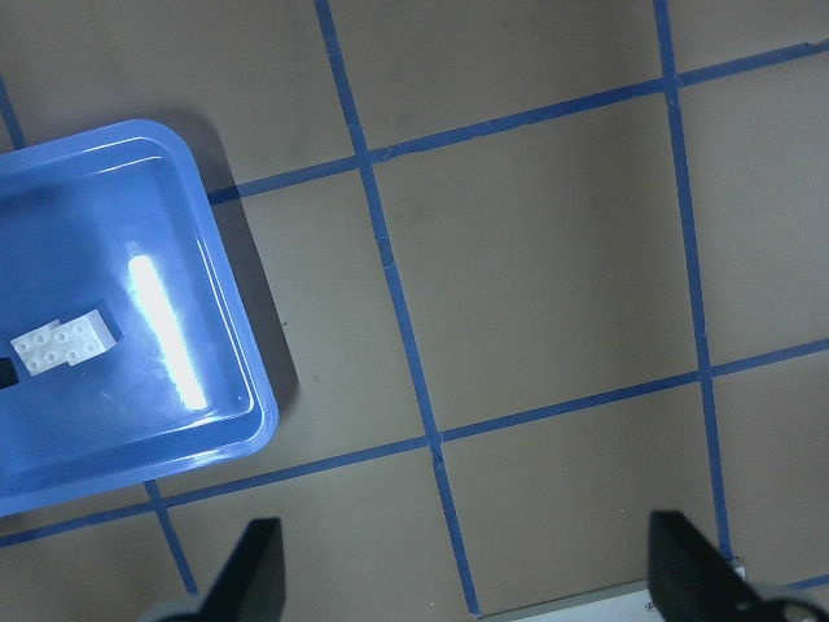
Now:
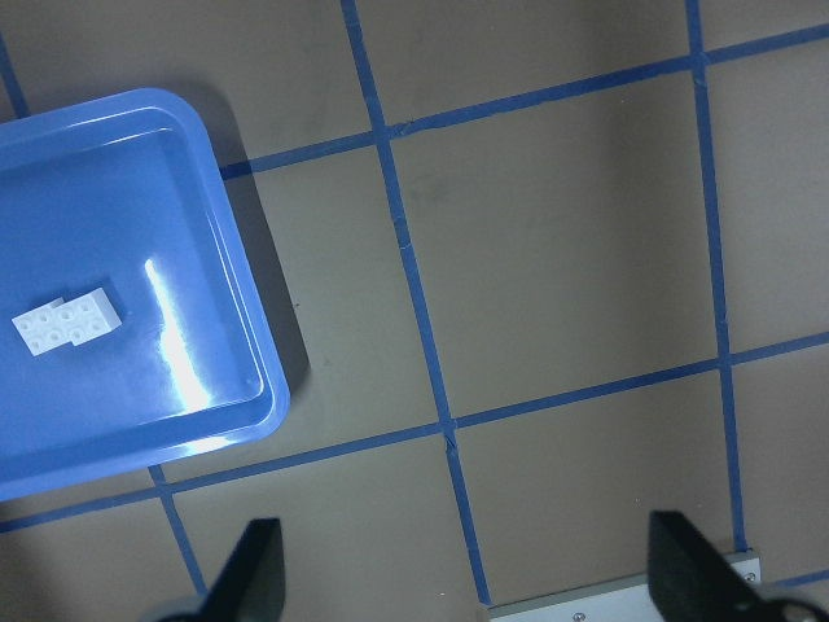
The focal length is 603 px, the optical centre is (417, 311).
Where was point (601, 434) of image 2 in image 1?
[585, 446]
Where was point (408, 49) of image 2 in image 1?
[388, 77]
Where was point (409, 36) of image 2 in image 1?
[389, 65]
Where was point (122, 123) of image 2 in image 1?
[114, 153]
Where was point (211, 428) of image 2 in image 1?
[204, 443]
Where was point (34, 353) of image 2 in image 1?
[32, 373]
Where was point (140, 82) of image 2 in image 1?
[131, 112]
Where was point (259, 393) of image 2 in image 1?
[249, 409]
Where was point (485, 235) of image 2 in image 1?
[466, 254]
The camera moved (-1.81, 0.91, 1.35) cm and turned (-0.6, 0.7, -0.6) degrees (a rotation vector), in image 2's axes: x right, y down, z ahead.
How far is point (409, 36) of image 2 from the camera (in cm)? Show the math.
Same point in image 1: (389, 65)
Lens distortion: small
Without the rotation = (389, 65) rotated by (0.6, -0.7, 0.6) degrees = (384, 57)
Parallax in x = 384 − 409 = -25 px
Pixels from centre = 384 − 417 = -33 px
Depth = (focal length × move right − pixels from centre × move ahead) ÷ parallax = (603 × (-1.81) − (-33) × 1.35) ÷ (-25) = (-1091.43 − (-44.55)) ÷ (-25) = -1046.88 ÷ (-25) = 41.9 cm
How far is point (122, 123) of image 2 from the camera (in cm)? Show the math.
Same point in image 1: (114, 153)
Lens distortion: small
Without the rotation = (114, 153) rotated by (0.6, -0.7, 0.6) degrees = (106, 142)
Parallax in y = 142 − 123 = 19 px
Pixels from centre = 142 − 311 = -169 px
Depth = (focal length × move down − pixels from centre × move ahead) ÷ parallax = (603 × 0.91 − (-169) × 1.35) ÷ 19 = (548.73 − (-228.15)) ÷ 19 = 776.88 ÷ 19 = 40.9 cm
